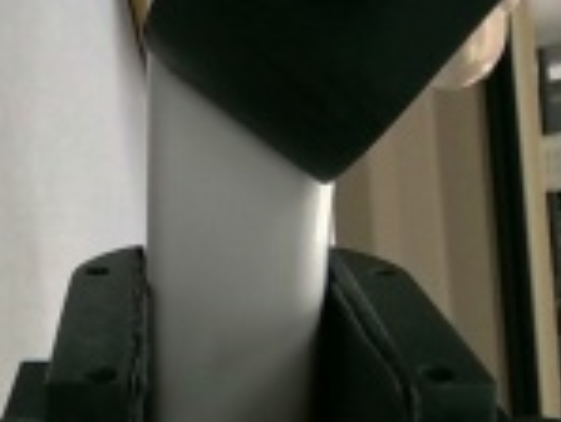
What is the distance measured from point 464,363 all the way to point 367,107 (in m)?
0.028

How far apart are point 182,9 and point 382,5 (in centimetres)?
1.4

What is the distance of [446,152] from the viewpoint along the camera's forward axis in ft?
4.920

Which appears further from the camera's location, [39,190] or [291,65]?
[39,190]

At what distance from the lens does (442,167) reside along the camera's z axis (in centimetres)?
149.9

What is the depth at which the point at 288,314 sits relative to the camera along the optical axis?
0.085 m

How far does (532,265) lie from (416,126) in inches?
14.78

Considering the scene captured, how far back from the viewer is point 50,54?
20.0 centimetres

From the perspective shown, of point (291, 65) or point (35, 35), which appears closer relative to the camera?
point (291, 65)

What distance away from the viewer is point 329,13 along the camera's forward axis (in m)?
0.059

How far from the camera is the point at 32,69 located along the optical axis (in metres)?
0.190

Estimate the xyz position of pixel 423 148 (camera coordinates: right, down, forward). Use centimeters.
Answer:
(24.6, -10.8, 150.9)

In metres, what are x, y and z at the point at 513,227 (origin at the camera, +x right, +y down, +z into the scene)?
(0.326, 0.026, 1.225)

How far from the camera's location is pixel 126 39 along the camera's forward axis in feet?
0.793

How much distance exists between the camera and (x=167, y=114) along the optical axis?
8.0cm

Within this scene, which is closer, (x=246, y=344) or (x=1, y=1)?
(x=246, y=344)

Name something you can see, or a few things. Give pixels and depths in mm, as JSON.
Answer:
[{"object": "round tube", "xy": [235, 359], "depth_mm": 86}]

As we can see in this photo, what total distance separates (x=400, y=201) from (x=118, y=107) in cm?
130.7
